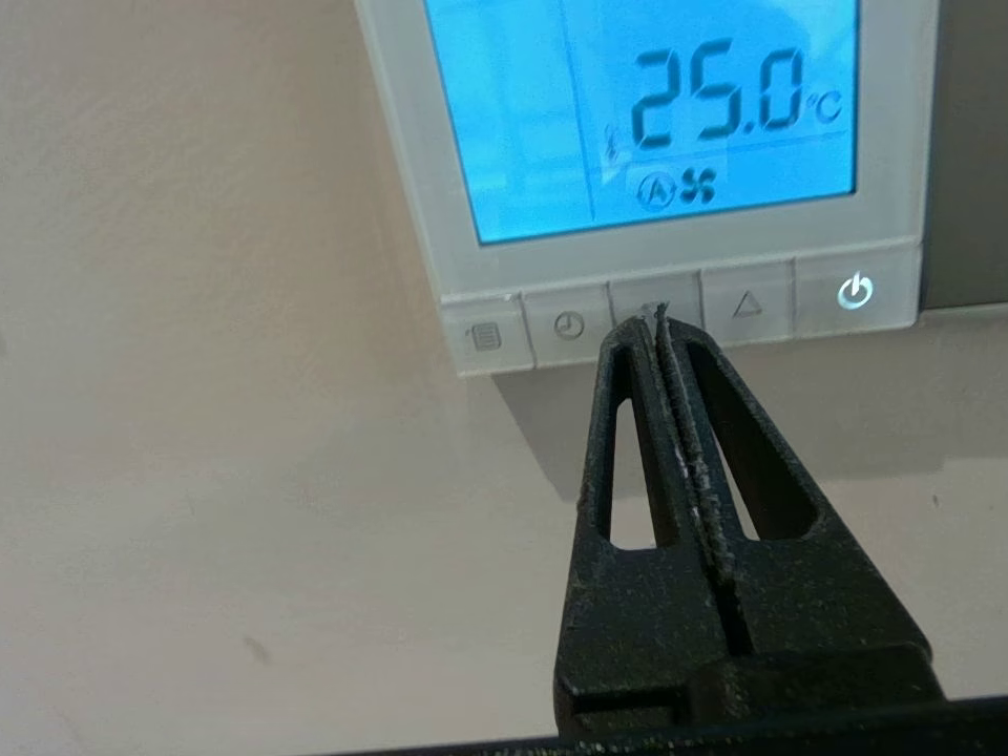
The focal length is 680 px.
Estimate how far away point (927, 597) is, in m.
0.17
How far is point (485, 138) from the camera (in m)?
0.11
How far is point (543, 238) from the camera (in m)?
0.12
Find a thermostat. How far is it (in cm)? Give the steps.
Pixel: (662, 148)
Edges: (405, 187), (924, 187)
Span in pixels = 924 - 405 = 519 px
Actual span ≈ 8.4 cm
Depth = focal length · actual span / span in pixels = 680 · 8.4 / 519 = 11.0 cm
